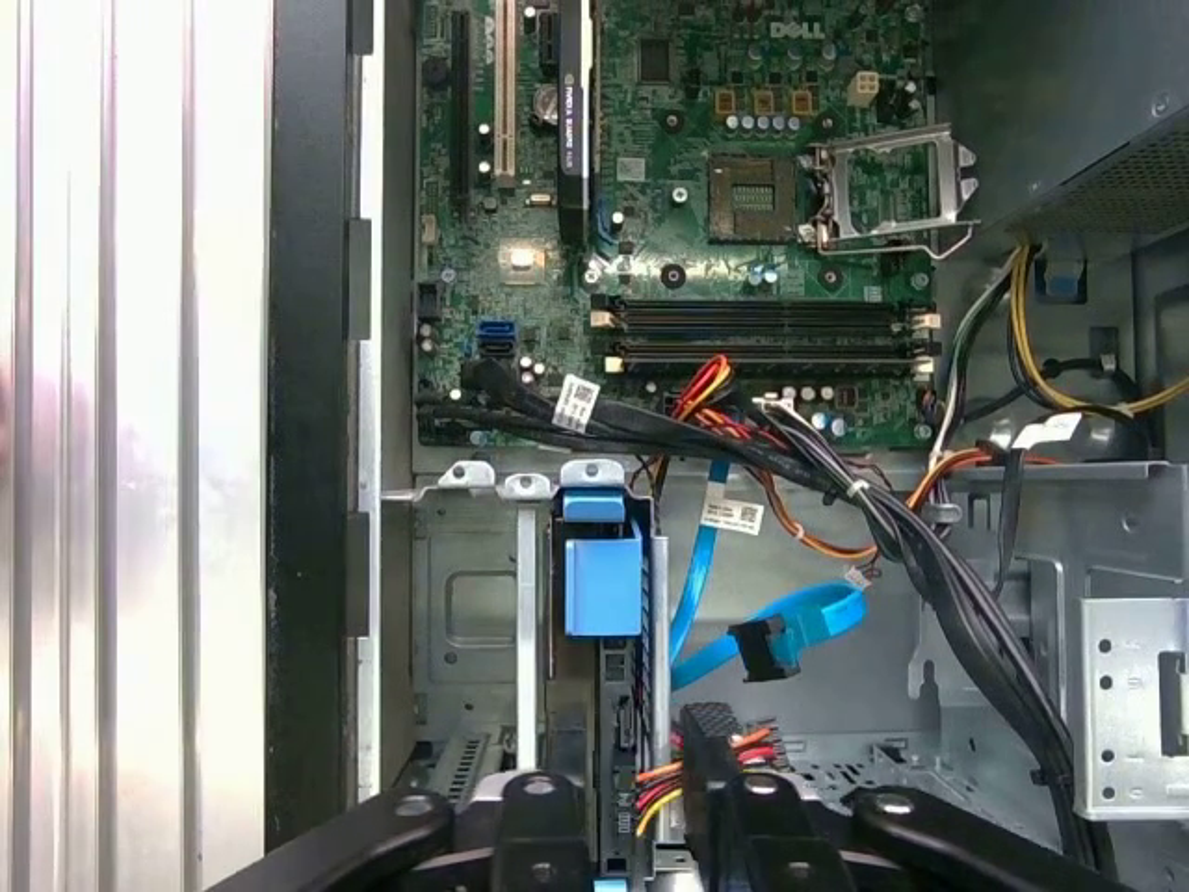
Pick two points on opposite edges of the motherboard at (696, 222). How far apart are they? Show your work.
Physical size ~ 21.7 cm
Edges: (421, 220), (880, 224)
Apparent size = sqrt((880 - 421)**2 + (224 - 220)**2) = 459 px
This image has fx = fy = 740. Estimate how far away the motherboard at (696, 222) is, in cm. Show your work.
Distance = focal length * physical size / apparent size = 740 * 21.7 / 459 = 35.0 cm
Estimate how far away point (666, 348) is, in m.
0.338
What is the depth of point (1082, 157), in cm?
26.1
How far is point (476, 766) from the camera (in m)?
0.300
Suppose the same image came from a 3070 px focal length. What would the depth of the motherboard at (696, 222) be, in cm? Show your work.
Distance = focal length * physical size / apparent size = 3070 * 21.7 / 459 = 145.1 cm
